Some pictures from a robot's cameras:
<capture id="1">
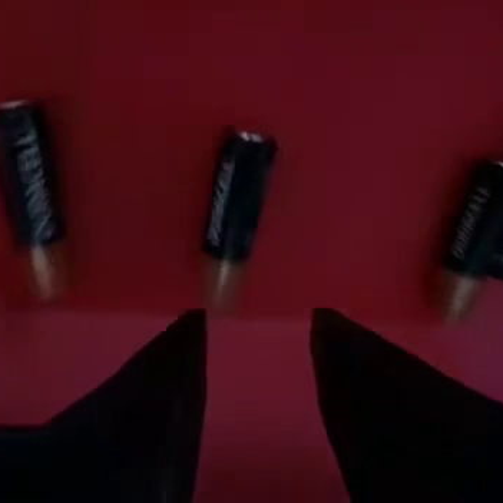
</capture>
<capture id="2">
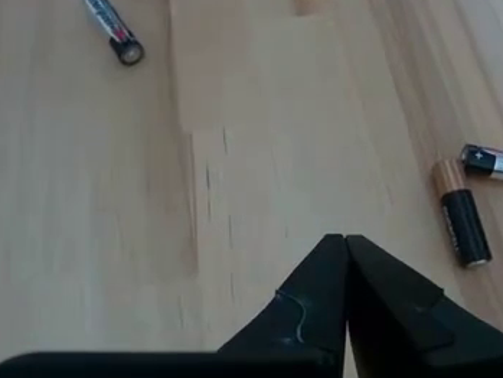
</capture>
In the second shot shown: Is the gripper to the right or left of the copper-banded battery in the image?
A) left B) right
A
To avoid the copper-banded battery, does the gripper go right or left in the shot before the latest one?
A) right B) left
A
